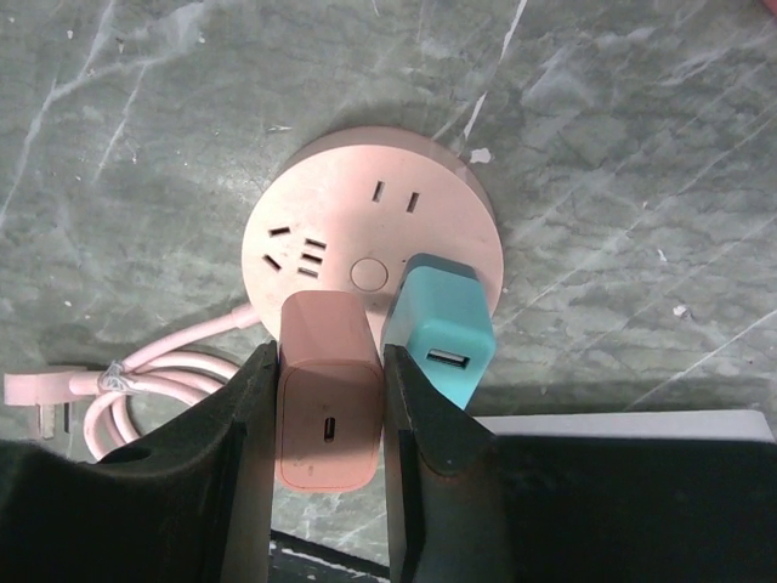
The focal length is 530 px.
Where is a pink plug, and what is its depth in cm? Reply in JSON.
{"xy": [328, 395], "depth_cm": 13.0}
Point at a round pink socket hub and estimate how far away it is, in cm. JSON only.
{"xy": [369, 226], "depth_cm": 19.3}
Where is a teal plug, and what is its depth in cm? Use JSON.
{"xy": [440, 328], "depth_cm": 15.2}
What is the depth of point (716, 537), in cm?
3.0
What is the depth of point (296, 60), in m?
0.196
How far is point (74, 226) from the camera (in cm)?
24.0
